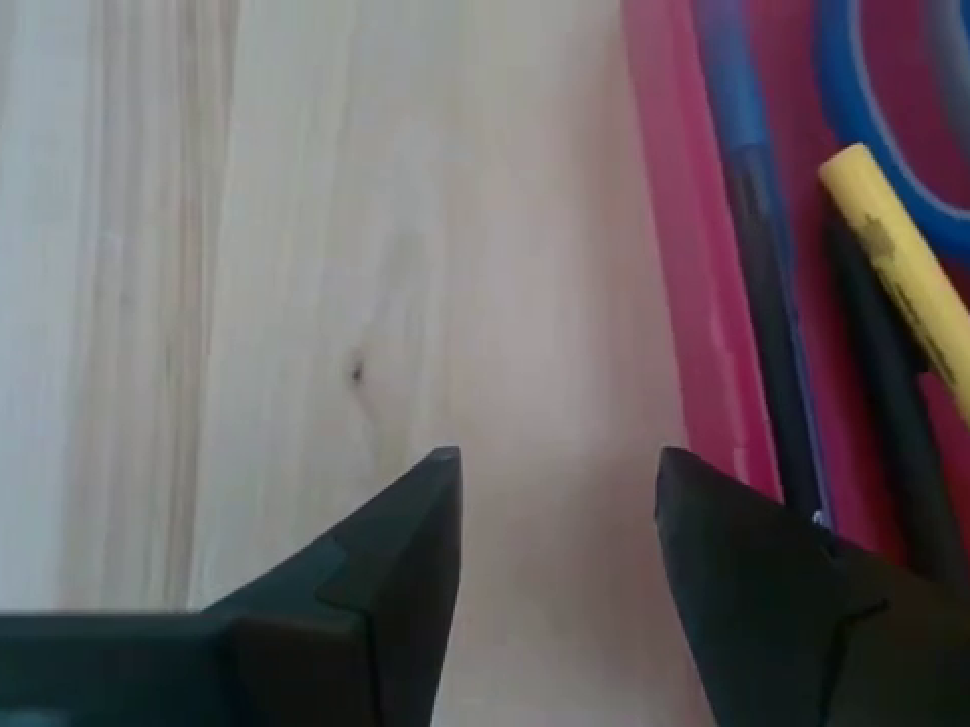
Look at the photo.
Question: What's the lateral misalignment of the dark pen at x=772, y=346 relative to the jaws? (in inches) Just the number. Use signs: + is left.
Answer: -1.4

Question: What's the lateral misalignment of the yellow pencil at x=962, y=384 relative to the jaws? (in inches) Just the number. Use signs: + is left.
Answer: -2.6

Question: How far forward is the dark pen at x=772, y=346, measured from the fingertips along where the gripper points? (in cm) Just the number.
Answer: 1.2

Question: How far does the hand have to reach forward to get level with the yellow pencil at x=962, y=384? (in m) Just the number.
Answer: 0.007

